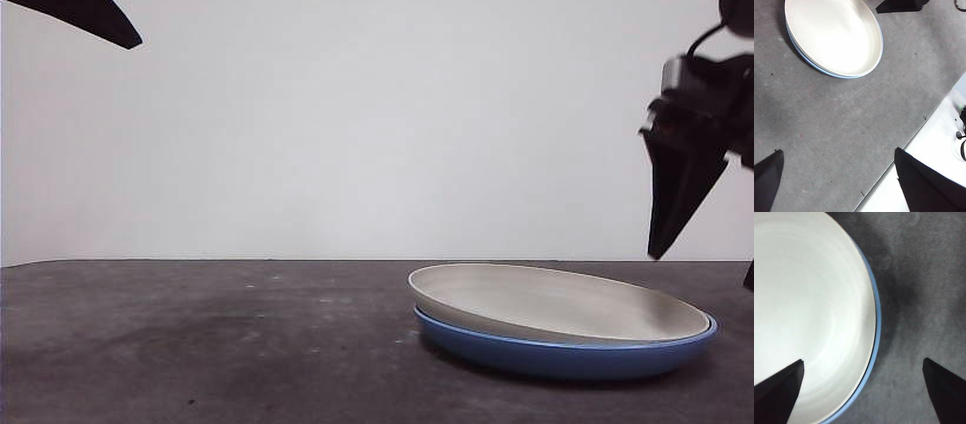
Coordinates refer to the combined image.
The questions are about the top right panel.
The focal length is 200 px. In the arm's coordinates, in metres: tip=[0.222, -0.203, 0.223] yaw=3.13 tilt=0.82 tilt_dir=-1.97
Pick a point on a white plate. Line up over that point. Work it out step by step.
White plate: at (834, 33)
Where the gripper would land: (790, 174)
Offset right in the picture ~ 0.060 m
Offset up in the picture ~ 0.266 m
Picture right, in the arm's axes = (cos(yaw), sin(yaw)) = (cos(3.13), sin(3.13)) = (-1.000, 0.012)
Picture up, in the arm's axes = (-sin(yaw), cos(yaw)) = (-0.012, -1.000)
Move = offset right * picture right + offset up * picture up = 0.060 * (-1.000, 0.012) + 0.266 * (-0.012, -1.000) = (-0.063, -0.265) m
New position = tip + move = (0.222, -0.203) + (-0.063, -0.265) = (0.159, -0.468) m
Length of the move = sqrt((-0.063)**2 + (-0.265)**2) = 0.272 m
Lined up before the move (within 0.02 m)? 0.272 >= 0.02, so no
